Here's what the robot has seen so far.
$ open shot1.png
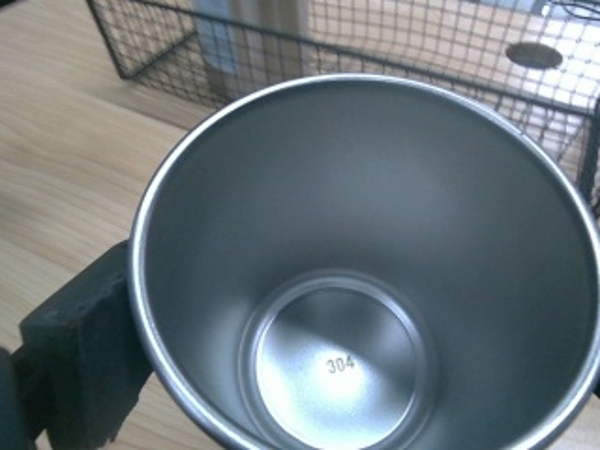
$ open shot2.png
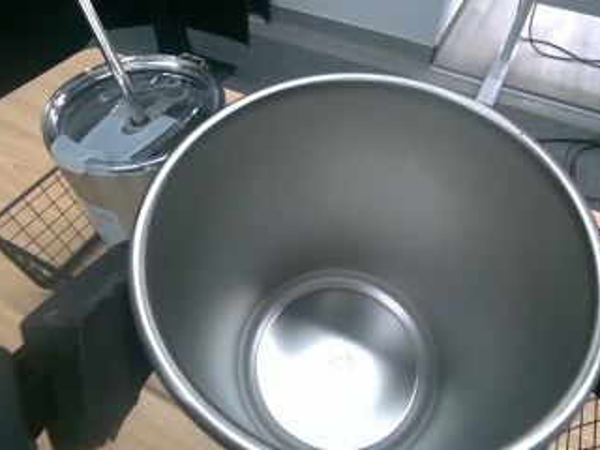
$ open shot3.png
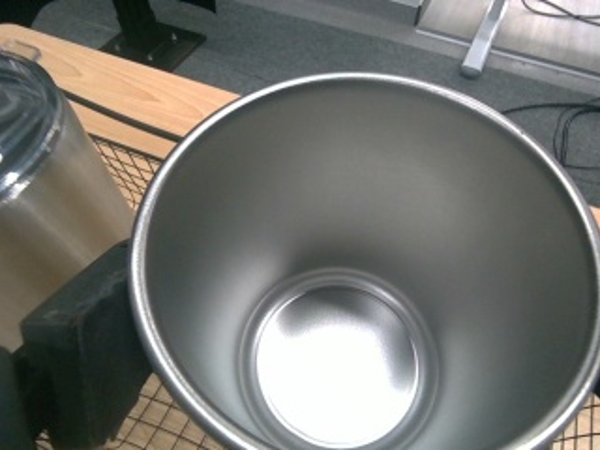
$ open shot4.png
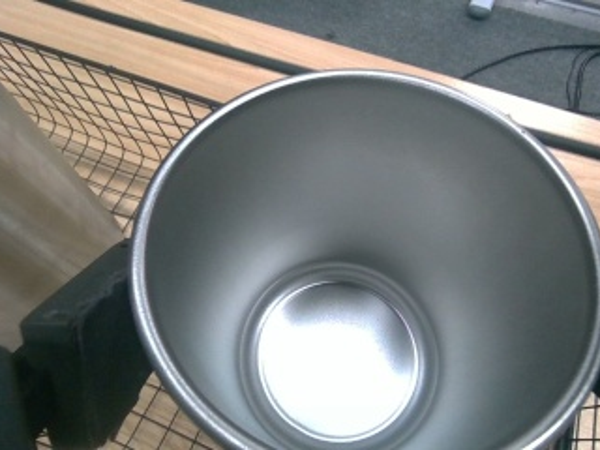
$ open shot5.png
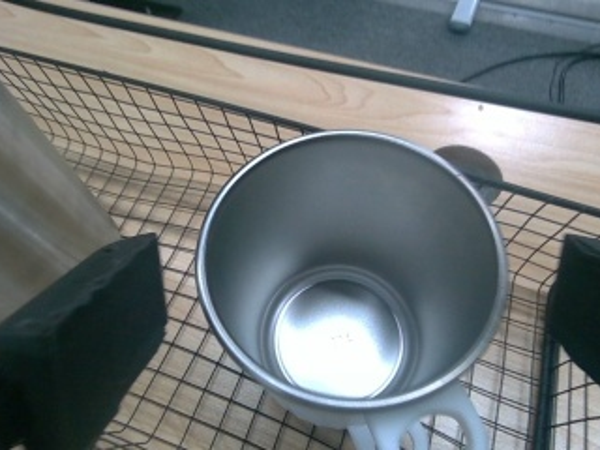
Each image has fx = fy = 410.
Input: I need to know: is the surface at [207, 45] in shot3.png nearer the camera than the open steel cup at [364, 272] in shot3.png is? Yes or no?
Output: No
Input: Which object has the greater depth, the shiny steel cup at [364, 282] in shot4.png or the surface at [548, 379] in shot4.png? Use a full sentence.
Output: Between the shiny steel cup at [364, 282] in shot4.png and the surface at [548, 379] in shot4.png, the one lying at greater depth is the shiny steel cup at [364, 282] in shot4.png.
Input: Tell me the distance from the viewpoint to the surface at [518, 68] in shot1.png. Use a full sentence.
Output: Relative to the camera, the surface at [518, 68] in shot1.png sits at a depth of 34.9 cm.
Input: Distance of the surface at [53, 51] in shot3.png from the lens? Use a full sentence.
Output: The distance between the lens and the surface at [53, 51] in shot3.png is 43.5 cm.
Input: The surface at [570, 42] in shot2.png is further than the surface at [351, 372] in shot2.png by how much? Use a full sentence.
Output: The camera's distance to the surface at [570, 42] in shot2.png is greater than its distance to the surface at [351, 372] in shot2.png by 170.5 cm.
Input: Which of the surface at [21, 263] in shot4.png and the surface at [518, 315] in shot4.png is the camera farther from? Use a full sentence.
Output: Between the surface at [518, 315] in shot4.png and the surface at [21, 263] in shot4.png, the one that lies farther from the camera is the surface at [21, 263] in shot4.png.
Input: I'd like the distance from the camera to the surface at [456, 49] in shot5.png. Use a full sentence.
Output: In camera coordinates, the surface at [456, 49] in shot5.png has a depth of 131.0 cm.
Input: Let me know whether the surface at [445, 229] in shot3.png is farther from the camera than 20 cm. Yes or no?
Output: No
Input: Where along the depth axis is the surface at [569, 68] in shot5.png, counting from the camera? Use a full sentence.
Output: The range from the camera to the surface at [569, 68] in shot5.png is 124.5 cm.
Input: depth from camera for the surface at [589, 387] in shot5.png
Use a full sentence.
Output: The surface at [589, 387] in shot5.png has a depth from the camera of 18.2 cm.
